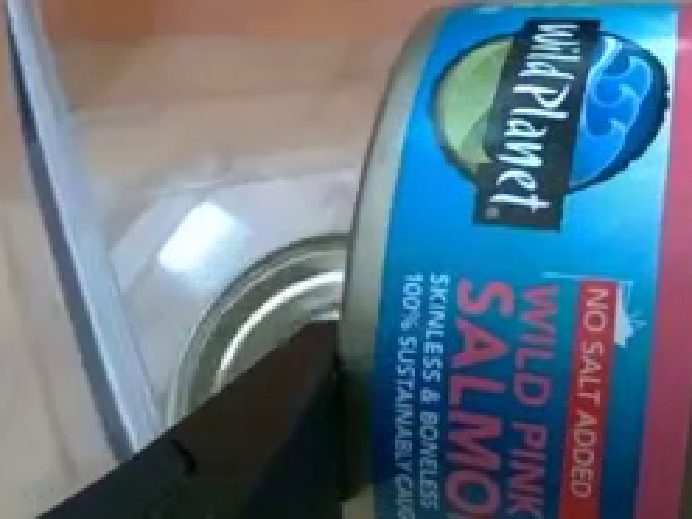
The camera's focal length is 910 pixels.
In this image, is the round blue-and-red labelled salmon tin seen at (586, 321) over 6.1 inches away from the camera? No.
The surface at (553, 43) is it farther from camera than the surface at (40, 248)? No.
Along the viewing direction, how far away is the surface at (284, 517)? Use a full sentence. From the lens, the surface at (284, 517) is about 3 inches away.
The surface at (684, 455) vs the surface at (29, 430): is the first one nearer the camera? Yes.
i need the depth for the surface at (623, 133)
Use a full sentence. The camera sees the surface at (623, 133) at a depth of 3 inches.
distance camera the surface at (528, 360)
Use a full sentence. The surface at (528, 360) sits 3 inches from the camera.
